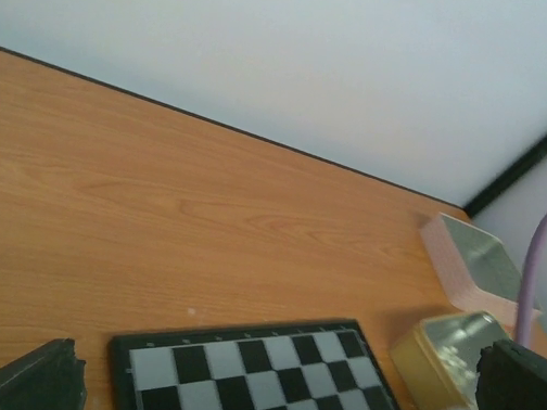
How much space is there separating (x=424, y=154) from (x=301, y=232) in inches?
16.27

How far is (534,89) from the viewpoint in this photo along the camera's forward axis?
790 millimetres

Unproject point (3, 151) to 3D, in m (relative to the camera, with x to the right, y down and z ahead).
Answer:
(-0.269, -0.053, 0.421)

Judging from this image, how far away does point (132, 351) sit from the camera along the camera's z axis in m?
0.331

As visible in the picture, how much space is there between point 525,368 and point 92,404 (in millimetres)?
313

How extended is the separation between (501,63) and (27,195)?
74.9 cm

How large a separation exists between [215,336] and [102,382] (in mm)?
100

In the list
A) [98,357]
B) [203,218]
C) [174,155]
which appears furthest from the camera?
[174,155]

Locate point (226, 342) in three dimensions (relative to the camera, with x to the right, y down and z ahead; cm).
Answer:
(-4.3, 12.4, 38.1)

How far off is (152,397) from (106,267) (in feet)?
0.431

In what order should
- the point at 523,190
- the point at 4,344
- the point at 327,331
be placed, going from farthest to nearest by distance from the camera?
the point at 523,190 → the point at 327,331 → the point at 4,344

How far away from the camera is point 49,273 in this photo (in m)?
0.358

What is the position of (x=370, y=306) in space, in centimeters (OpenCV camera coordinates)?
(12.6, 13.2, 54.9)

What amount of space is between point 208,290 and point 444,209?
0.645m

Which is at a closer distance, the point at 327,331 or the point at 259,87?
the point at 327,331

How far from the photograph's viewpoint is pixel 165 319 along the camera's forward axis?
0.384m

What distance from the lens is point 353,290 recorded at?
1.817 ft

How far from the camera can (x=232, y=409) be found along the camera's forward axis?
13.36 inches

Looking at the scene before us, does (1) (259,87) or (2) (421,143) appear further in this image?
(2) (421,143)

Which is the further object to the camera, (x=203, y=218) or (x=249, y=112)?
(x=249, y=112)

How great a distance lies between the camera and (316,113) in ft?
2.420

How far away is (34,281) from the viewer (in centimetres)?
34.6

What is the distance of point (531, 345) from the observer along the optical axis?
2.296 ft
